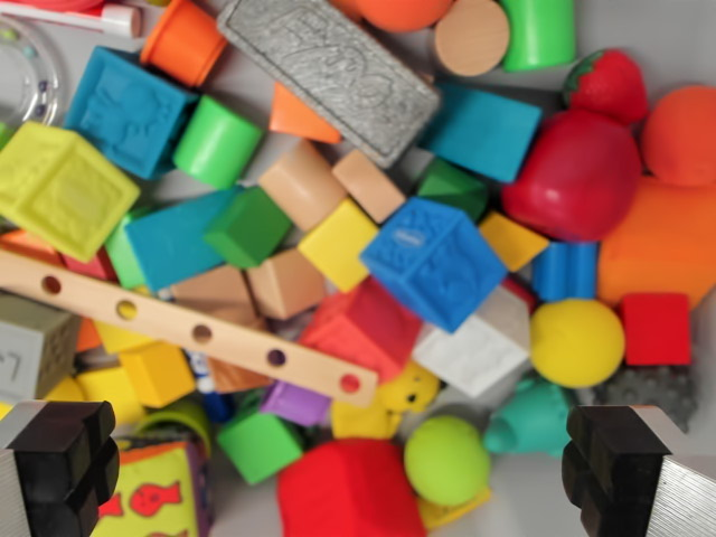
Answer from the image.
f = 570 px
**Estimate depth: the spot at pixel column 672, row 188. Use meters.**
0.361 meters

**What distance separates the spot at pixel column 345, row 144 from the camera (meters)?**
0.376 meters

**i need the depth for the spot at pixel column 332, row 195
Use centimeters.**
35.3 centimeters

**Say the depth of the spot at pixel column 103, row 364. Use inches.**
16.6 inches

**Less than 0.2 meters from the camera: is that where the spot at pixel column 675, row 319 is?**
no

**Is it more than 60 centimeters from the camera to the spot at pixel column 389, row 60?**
no

